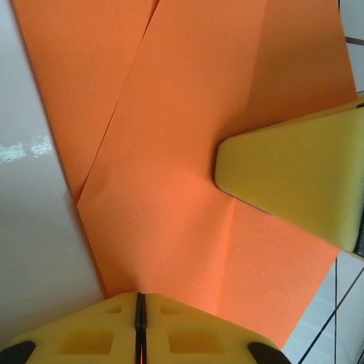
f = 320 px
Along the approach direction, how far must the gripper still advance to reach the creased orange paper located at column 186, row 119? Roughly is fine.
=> Something like 0.04 metres.
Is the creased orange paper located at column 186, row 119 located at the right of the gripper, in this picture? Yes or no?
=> yes
